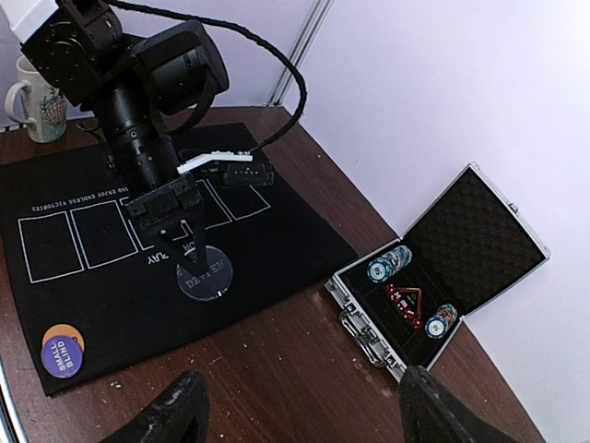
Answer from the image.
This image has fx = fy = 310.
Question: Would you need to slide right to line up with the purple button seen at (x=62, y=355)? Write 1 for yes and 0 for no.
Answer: 0

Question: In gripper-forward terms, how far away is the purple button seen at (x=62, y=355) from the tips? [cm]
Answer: ~9.7 cm

